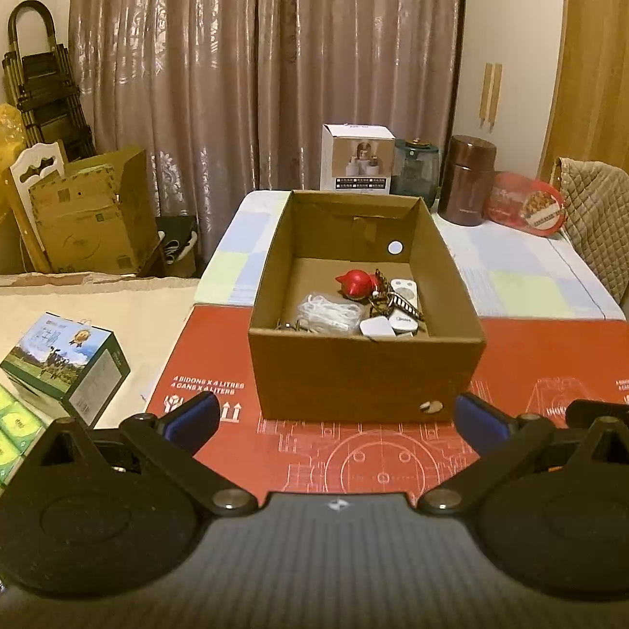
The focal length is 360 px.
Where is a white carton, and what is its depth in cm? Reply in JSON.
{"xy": [356, 157], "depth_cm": 69.3}
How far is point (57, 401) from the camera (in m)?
0.526
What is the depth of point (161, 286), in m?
0.998
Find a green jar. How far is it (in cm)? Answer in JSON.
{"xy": [415, 164], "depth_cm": 72.5}
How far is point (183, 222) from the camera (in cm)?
169.0
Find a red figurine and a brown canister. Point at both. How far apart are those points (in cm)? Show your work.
Red figurine: at (356, 282), depth ~ 52.2 cm
Brown canister: at (468, 182), depth ~ 72.6 cm
Difference in the image plane ~ 35.4 cm
Depth difference = 72.6 - 52.2 = 20.4 cm
Total distance = sqrt(difference in the image plane**2 + depth difference**2) = sqrt(35.4**2 + 20.4**2) = 40.9 cm
